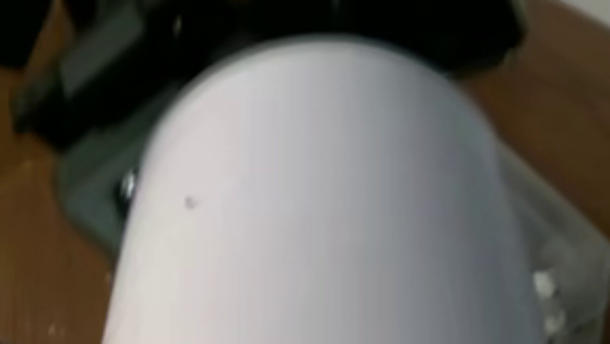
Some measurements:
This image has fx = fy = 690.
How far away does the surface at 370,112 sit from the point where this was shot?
Around 9.3 cm
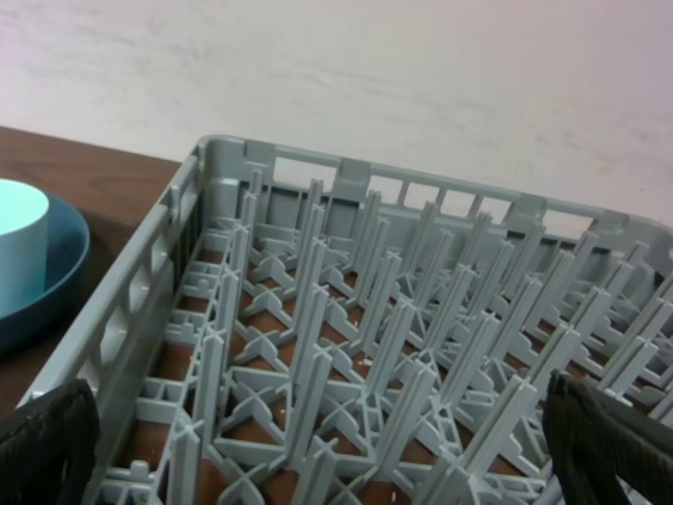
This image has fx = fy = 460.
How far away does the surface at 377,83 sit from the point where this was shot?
Around 55.6 cm
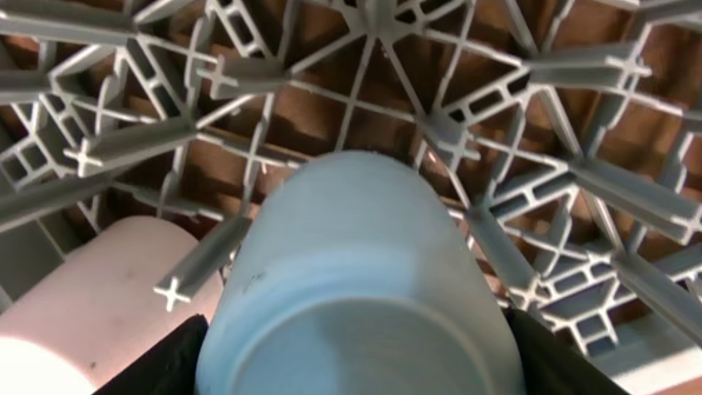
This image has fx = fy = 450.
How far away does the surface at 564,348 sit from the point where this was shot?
Around 7.4 cm
